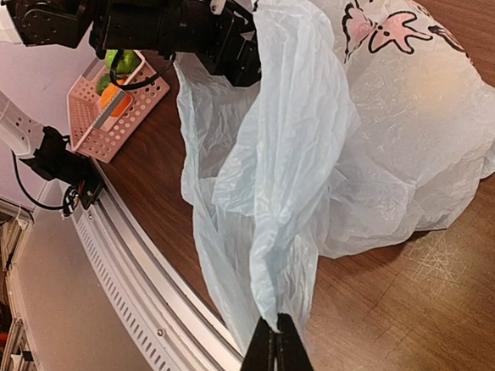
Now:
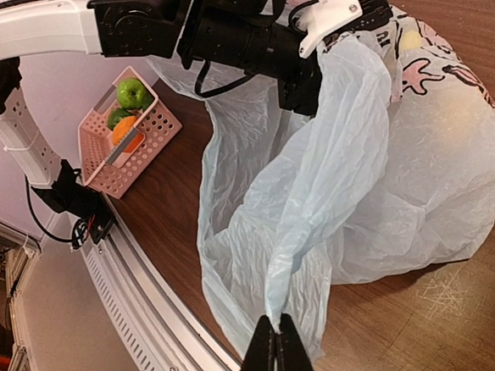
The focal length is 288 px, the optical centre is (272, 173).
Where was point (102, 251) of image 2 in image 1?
[91, 216]
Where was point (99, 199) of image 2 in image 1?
[88, 164]
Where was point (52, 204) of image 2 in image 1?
[40, 173]
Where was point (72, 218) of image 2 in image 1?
[63, 185]
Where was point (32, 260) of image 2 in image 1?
[26, 231]
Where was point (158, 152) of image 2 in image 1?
[146, 114]
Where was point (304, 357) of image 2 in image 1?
on the gripper
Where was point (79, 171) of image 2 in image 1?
[68, 138]
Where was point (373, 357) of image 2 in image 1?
[357, 318]
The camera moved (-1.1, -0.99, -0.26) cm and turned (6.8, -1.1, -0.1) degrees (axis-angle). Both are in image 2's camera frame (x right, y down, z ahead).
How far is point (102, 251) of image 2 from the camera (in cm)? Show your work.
Match in image 1: (91, 216)
Lens distortion: too large to triangulate
Estimated depth ≈ 46.0 cm
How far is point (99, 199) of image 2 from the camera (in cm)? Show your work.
Match in image 1: (88, 164)
Lens distortion: too large to triangulate
Estimated depth ≈ 52.0 cm
